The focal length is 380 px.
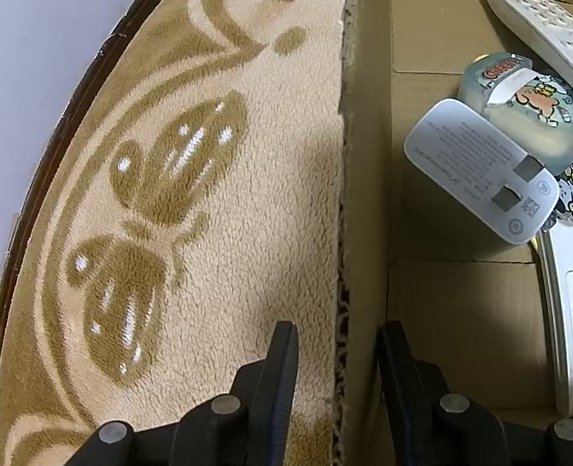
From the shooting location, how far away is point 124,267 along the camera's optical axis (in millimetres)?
233

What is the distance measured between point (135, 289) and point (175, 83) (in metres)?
0.150

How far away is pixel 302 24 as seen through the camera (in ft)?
0.751

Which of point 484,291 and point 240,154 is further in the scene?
point 240,154

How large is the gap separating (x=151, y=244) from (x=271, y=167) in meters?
0.090

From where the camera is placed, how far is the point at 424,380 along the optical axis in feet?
0.279

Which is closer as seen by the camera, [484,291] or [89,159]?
[484,291]

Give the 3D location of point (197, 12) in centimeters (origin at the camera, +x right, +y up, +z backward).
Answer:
(-8.3, 18.9, -28.1)

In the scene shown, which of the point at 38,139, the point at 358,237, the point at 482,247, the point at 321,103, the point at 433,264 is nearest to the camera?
the point at 358,237

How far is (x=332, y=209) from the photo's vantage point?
188 mm

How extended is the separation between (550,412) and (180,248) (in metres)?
0.212

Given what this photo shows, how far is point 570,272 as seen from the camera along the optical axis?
12.1 centimetres

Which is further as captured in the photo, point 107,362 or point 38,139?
point 38,139

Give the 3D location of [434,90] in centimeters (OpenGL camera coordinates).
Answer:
(7.4, 7.4, -17.3)

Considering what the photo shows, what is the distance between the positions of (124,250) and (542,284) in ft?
0.793

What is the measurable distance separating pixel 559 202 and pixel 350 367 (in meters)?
0.111

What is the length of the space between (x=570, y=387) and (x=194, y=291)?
19.4cm

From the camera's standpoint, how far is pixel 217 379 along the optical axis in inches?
7.45

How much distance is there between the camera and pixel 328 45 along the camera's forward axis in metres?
0.216

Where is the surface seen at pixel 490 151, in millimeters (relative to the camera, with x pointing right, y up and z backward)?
(64, 26, -105)

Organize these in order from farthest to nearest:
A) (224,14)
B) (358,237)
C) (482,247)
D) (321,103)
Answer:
1. (224,14)
2. (321,103)
3. (482,247)
4. (358,237)

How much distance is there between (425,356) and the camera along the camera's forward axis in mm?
147

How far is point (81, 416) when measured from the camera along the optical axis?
0.222 meters
